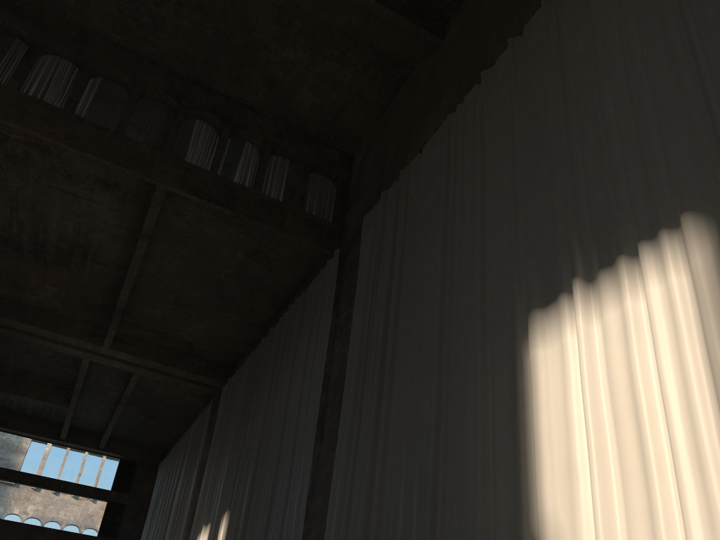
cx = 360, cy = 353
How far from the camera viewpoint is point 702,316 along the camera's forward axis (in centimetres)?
406

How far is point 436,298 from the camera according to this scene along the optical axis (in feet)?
24.5

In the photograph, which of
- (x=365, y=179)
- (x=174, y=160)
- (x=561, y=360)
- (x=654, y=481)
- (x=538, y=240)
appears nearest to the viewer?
(x=654, y=481)

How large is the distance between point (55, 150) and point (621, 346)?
10649 millimetres

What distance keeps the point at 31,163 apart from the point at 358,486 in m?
8.92

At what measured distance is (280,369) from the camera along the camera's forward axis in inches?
514

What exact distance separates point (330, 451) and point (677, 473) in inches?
248

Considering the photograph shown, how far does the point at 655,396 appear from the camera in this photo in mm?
4284

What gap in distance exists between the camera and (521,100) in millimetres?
7167

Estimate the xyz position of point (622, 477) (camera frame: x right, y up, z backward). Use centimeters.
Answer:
(182, -86, -429)

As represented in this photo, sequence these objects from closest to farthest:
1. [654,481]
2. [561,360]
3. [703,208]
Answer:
1. [654,481]
2. [703,208]
3. [561,360]

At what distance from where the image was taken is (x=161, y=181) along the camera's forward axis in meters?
10.9

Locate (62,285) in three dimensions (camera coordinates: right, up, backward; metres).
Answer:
(-7.34, 1.67, -15.24)

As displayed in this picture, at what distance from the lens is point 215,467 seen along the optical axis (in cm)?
1565

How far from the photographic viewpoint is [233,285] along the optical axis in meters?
14.5

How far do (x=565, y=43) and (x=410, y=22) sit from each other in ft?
14.8

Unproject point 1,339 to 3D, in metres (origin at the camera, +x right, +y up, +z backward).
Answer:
(-10.49, 0.40, -18.10)

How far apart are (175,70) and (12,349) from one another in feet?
35.7

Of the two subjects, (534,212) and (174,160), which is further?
(174,160)

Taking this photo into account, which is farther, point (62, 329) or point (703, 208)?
point (62, 329)

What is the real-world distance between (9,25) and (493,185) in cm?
934

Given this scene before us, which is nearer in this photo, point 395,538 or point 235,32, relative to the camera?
point 395,538

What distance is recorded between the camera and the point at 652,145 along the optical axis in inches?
198
